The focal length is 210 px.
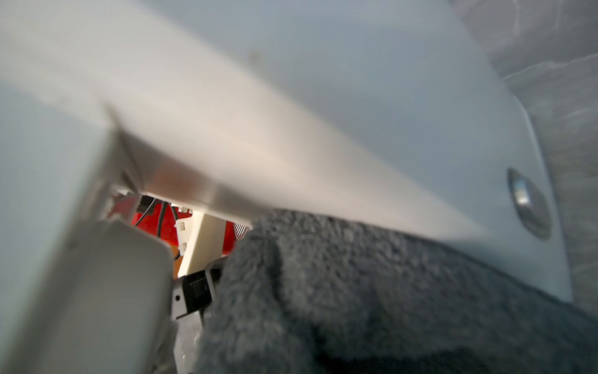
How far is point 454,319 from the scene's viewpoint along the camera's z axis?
65 millimetres

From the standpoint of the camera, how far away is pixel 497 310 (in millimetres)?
64

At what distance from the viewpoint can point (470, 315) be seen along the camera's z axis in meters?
0.065

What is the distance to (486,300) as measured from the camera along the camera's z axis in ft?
0.214

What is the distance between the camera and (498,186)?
67mm

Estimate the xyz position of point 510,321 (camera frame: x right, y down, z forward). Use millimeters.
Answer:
(66, 39, 64)

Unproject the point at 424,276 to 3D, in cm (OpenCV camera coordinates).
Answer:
(4.2, 2.8, 6.7)

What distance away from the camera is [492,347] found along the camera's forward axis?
0.063m

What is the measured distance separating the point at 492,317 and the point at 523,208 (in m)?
0.033

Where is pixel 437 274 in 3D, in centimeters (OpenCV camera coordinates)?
(4.6, 2.7, 6.7)

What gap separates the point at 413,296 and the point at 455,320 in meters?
0.013

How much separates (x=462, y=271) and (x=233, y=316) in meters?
0.075

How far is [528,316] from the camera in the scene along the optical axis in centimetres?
6.4

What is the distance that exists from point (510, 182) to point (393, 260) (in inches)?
1.72

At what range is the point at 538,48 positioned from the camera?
0.114 meters

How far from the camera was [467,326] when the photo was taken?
0.212 ft
